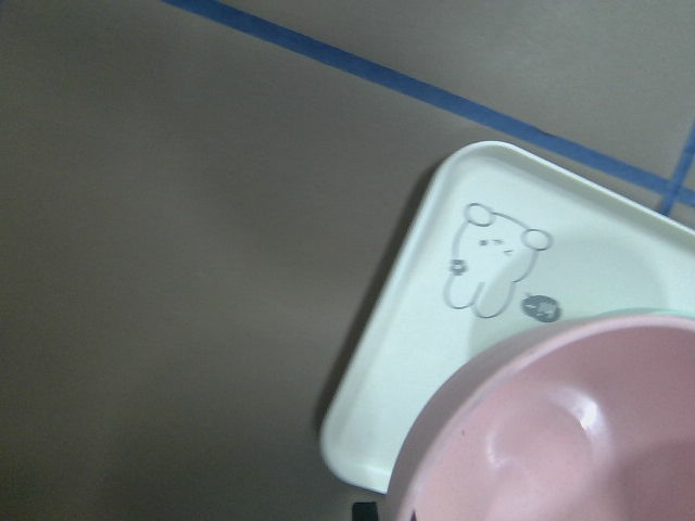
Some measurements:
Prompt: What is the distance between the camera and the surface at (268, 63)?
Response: Estimated at 27.4 cm.

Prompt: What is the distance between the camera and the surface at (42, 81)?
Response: Estimated at 26.0 cm.

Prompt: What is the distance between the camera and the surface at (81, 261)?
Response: Estimated at 28.0 cm.

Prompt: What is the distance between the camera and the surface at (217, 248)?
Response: Estimated at 28.9 cm.

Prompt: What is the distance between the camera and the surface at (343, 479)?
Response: Estimated at 32.7 cm.

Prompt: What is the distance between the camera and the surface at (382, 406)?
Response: Estimated at 32.0 cm.

